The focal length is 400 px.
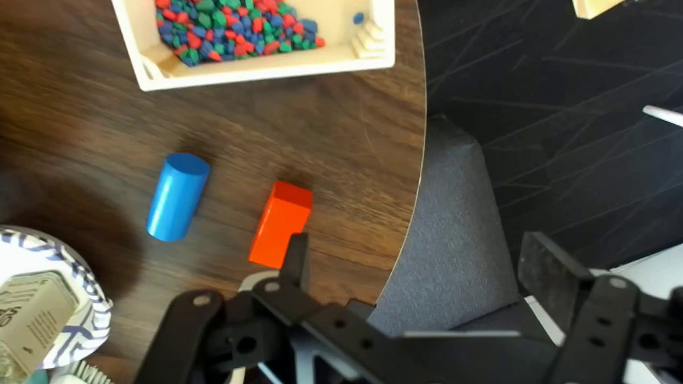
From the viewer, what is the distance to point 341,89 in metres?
0.275

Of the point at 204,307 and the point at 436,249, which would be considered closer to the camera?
the point at 204,307

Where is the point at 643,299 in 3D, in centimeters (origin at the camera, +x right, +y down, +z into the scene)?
(8.6, 3.1, 11.2)

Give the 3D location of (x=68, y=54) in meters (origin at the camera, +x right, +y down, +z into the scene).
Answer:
(-0.173, -0.087, 0.252)

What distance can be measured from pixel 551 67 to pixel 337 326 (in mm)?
1516

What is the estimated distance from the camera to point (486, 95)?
1.385m

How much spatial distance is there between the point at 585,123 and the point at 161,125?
1582 mm

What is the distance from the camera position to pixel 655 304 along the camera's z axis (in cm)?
11.3

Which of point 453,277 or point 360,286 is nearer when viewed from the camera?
point 360,286

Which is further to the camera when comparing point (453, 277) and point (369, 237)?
point (453, 277)

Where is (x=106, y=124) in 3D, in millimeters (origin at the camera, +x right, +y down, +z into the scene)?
(-163, -47, 275)

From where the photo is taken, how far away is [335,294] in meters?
0.366

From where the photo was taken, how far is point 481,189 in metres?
1.166

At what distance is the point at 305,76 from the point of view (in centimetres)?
26.9

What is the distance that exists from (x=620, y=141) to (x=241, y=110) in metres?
1.681

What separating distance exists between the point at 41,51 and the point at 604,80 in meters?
1.616

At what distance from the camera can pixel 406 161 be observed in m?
0.304

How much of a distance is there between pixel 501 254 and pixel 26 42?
1313 millimetres

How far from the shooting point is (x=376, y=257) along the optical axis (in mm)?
348

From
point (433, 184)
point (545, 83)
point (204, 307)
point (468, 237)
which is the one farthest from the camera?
point (545, 83)

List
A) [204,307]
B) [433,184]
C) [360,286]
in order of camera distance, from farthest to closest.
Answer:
[433,184]
[360,286]
[204,307]

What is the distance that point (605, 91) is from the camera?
4.609 ft

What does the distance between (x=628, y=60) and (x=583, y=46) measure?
0.609ft
